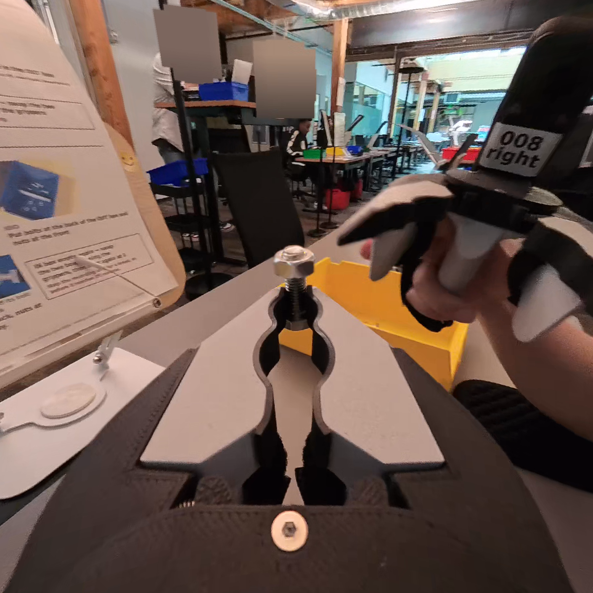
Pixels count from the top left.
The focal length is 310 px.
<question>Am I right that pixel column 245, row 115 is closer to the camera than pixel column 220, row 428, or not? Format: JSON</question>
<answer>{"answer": false}</answer>
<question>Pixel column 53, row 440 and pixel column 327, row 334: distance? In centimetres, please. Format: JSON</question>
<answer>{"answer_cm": 42.8}</answer>
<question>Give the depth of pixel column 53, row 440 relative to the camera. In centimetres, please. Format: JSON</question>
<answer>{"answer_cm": 35.9}</answer>
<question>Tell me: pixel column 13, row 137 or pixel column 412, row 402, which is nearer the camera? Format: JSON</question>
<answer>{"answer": "pixel column 412, row 402"}</answer>
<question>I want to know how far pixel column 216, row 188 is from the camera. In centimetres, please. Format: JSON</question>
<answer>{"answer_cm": 268.5}</answer>
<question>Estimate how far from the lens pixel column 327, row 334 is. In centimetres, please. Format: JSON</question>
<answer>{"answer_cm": 10.1}</answer>
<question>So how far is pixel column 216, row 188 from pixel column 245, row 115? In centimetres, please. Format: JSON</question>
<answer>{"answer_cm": 61.5}</answer>
